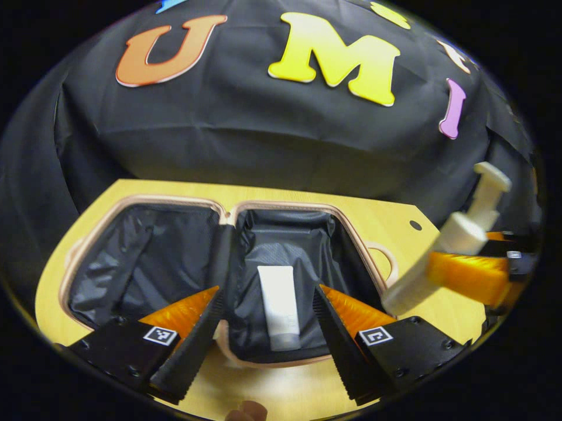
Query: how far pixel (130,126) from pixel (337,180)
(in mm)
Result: approximately 563 millimetres
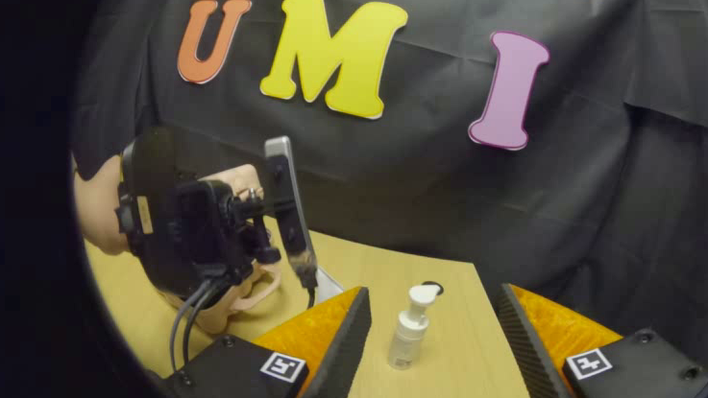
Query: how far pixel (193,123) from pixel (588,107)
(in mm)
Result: approximately 1165 millimetres
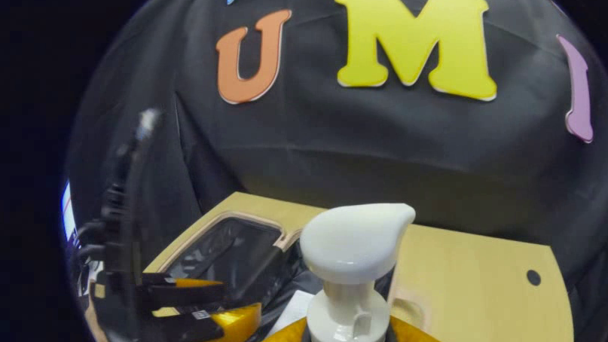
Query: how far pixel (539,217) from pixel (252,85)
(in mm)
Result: approximately 907 millimetres
